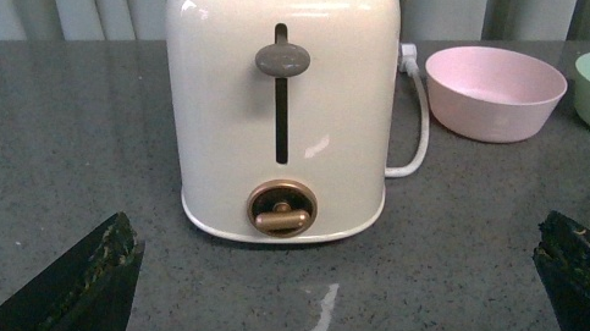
The pink bowl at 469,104 is positioned to the gripper's right.
The pink bowl sits 0.393 m from the camera.
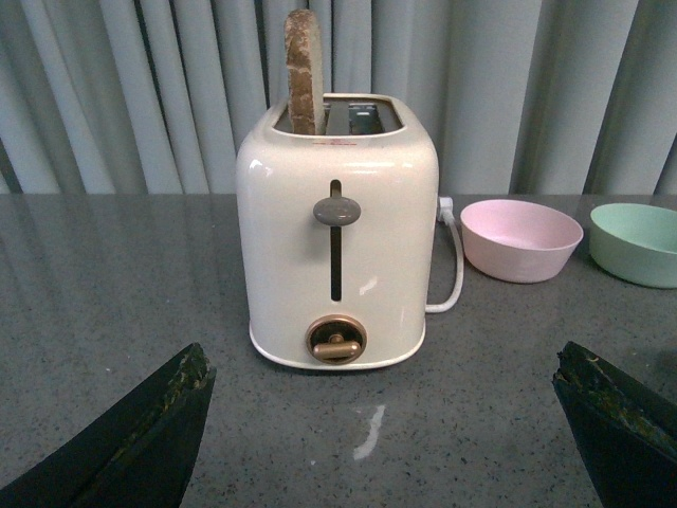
The pink bowl at 497,243 is positioned to the gripper's right.
The green bowl at 642,264 sits 0.394 m from the camera.
